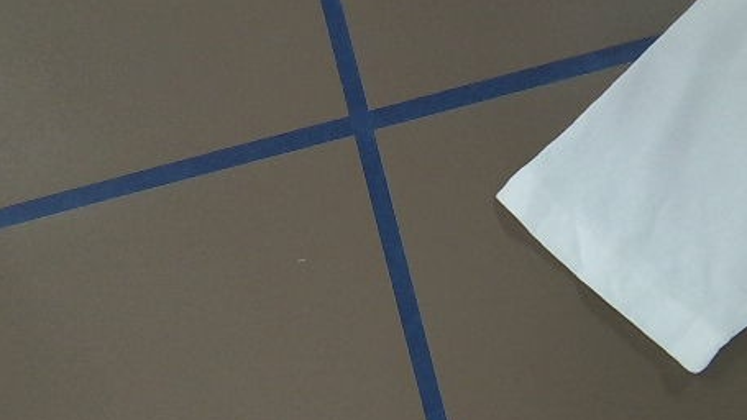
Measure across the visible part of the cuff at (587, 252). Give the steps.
Actual size ≈ 12.8 cm
Opposite edges: (507, 186), (714, 355)
Size in pixels = √((714 − 507)² + (355 − 186)²) = 267 px
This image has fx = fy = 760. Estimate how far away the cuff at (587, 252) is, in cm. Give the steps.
Distance from the camera = focal length × actual size ÷ size in pixels = 760 × 12.8 ÷ 267 = 36.4 cm
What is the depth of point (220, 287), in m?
0.382
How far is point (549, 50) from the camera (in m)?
0.379
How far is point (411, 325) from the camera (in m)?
0.378
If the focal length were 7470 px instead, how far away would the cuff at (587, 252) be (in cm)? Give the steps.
Distance from the camera = focal length × actual size ÷ size in pixels = 7470 × 12.8 ÷ 267 = 358.1 cm
